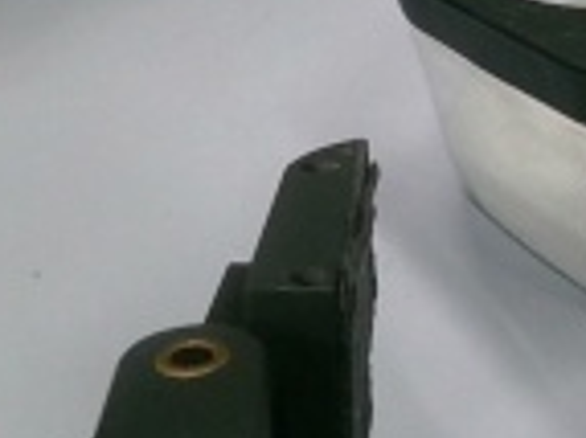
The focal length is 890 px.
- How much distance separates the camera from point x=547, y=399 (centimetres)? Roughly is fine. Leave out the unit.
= 19
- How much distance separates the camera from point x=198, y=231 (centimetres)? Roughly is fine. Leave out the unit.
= 25
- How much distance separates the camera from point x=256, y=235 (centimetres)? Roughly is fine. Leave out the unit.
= 25
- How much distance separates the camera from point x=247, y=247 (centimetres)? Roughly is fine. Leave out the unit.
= 24
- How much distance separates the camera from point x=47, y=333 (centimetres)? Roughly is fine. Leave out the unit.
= 25
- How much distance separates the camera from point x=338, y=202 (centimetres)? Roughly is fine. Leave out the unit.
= 9
